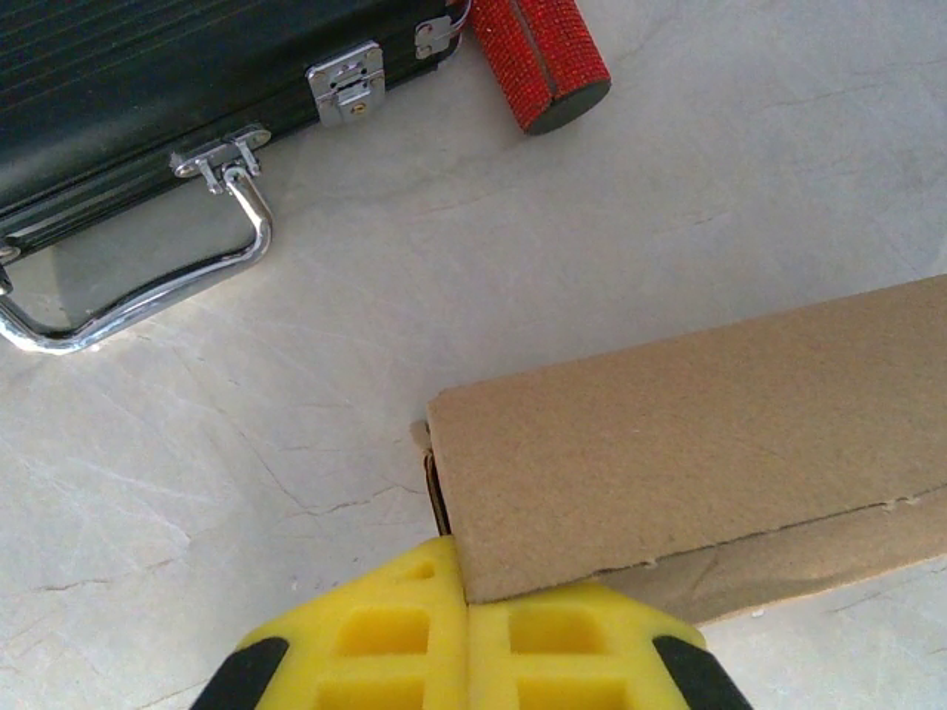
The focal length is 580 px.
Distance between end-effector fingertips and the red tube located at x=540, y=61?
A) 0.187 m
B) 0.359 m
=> A
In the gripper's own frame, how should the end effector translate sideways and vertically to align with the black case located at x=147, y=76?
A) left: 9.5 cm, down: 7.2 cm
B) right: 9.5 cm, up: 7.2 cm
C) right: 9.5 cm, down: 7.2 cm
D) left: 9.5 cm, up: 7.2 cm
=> D
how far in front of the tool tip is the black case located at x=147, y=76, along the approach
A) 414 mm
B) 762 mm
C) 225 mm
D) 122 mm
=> D
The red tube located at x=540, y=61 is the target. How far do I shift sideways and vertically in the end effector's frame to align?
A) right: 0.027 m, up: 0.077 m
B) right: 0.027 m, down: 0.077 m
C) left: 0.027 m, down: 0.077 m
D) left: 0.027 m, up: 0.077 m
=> A
